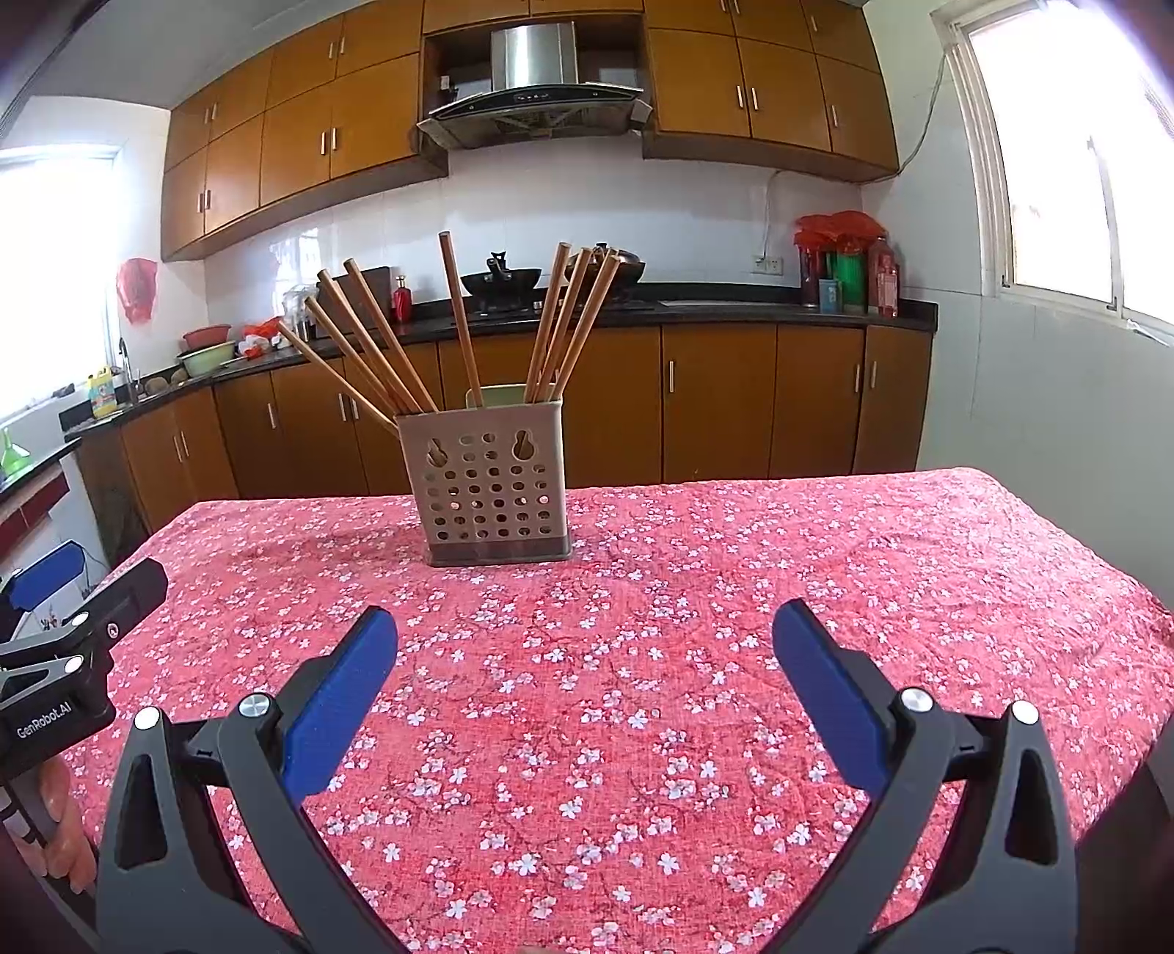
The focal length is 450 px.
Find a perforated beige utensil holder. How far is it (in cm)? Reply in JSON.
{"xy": [486, 475], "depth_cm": 35.4}
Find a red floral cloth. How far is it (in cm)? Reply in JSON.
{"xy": [585, 756], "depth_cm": 20.8}
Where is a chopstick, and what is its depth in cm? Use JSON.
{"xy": [548, 319], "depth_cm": 28.0}
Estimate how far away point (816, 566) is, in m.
0.351
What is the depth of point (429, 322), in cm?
166.0
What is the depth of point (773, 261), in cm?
181.6
